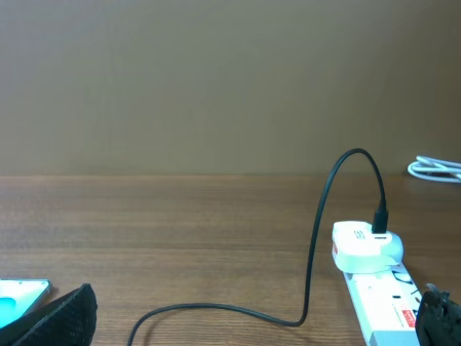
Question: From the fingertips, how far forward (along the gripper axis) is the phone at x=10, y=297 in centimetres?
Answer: 18.8

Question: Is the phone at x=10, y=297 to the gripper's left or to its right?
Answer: left

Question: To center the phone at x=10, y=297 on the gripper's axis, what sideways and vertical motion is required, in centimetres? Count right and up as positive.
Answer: -25.6, -17.7

